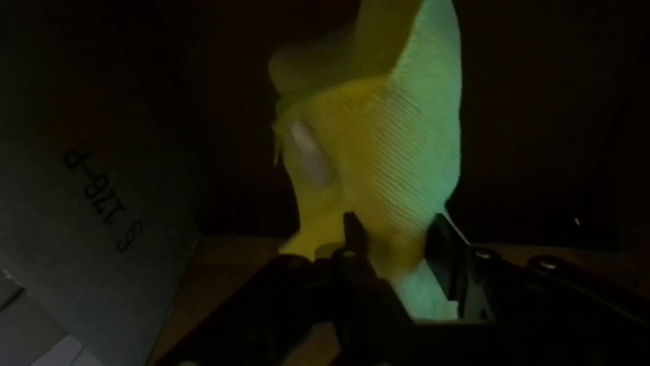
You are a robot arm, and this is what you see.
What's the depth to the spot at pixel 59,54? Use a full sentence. The depth at the spot at pixel 59,54 is 26.7 cm.
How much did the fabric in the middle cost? Can't tell from the photo.
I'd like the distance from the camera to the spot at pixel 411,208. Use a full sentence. The depth of the spot at pixel 411,208 is 15.9 cm.
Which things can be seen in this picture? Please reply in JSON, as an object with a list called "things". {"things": ["yellow-green cloth", "black gripper fingers", "grey panel with printed lettering", "brown surface"]}
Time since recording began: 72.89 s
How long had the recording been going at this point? It had been going for 72.89 seconds.
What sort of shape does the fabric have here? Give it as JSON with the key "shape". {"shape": "irregular, bunched and folded"}
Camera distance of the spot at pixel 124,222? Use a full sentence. The depth of the spot at pixel 124,222 is 33.5 cm.
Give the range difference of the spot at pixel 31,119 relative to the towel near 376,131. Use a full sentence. Subtracting the depth of the towel near 376,131 from that of the spot at pixel 31,119 gives 10.0 cm.
